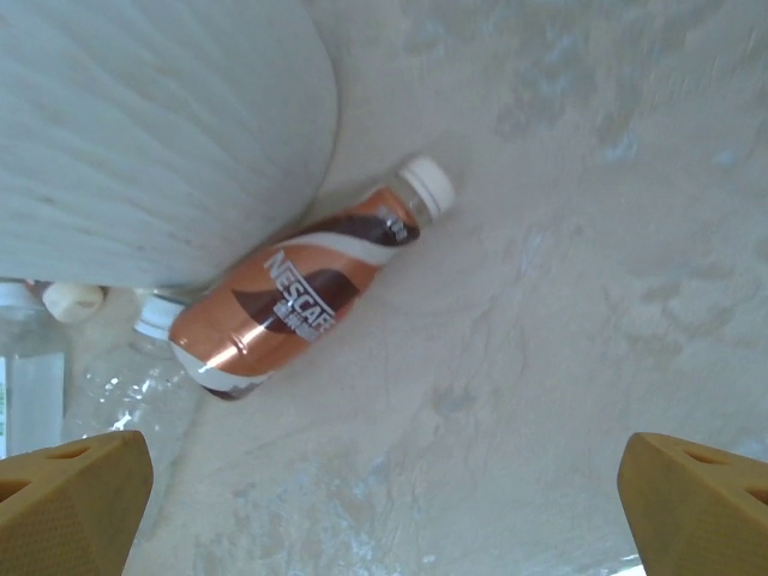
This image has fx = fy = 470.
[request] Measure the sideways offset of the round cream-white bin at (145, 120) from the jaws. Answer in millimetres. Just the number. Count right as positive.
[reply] -83
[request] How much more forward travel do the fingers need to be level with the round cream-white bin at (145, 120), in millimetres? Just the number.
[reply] 100
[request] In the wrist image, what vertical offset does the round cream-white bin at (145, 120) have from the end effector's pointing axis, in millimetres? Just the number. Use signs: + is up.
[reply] +50
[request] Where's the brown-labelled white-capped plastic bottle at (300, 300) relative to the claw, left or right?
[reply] left
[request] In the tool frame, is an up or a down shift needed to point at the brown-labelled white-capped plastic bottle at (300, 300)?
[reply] down
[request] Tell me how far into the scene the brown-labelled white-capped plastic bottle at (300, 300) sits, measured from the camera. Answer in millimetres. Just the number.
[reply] 230
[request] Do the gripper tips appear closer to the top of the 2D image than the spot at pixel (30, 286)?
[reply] no
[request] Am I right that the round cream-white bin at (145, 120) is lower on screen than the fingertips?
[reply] no
